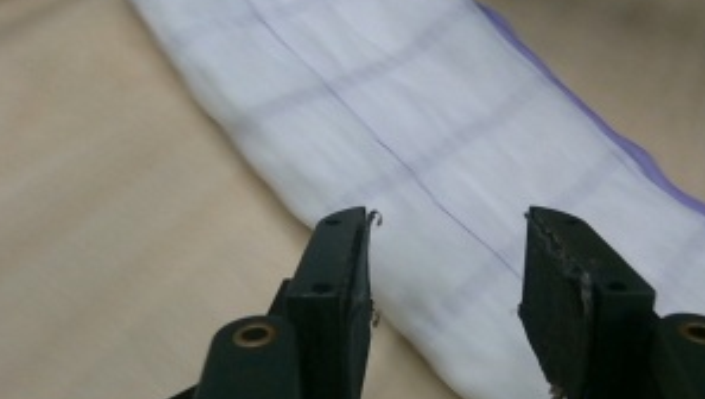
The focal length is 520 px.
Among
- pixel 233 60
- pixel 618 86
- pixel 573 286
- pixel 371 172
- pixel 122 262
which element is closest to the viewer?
pixel 573 286

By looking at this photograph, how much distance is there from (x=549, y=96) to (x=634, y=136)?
4.2cm

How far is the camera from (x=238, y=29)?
0.22 metres

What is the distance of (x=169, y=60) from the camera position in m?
0.20

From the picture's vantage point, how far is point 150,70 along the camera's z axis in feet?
0.66

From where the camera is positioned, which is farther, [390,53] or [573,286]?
[390,53]

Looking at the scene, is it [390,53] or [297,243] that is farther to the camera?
[390,53]

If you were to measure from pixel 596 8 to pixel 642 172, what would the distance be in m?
0.11

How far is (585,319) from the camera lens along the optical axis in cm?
7.0

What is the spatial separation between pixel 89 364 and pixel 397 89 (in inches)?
5.65

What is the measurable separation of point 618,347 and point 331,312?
0.04 metres

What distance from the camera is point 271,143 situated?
0.19 metres

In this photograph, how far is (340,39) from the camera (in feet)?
0.74

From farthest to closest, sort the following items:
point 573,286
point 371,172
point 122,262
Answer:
1. point 371,172
2. point 122,262
3. point 573,286

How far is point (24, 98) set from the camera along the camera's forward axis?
185mm

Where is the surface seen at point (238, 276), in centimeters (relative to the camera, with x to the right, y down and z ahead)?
(-3.4, 2.3, 16.0)

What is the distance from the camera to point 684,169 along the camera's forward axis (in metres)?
0.21

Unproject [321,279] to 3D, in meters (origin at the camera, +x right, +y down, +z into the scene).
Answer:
(-0.004, 0.012, 0.076)

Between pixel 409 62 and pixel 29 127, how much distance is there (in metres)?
0.14

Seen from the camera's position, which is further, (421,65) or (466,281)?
(421,65)

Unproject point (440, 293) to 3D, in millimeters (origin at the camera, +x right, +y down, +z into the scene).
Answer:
(29, 31, 165)

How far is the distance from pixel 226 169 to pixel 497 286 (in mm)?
100

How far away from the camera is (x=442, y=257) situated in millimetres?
173
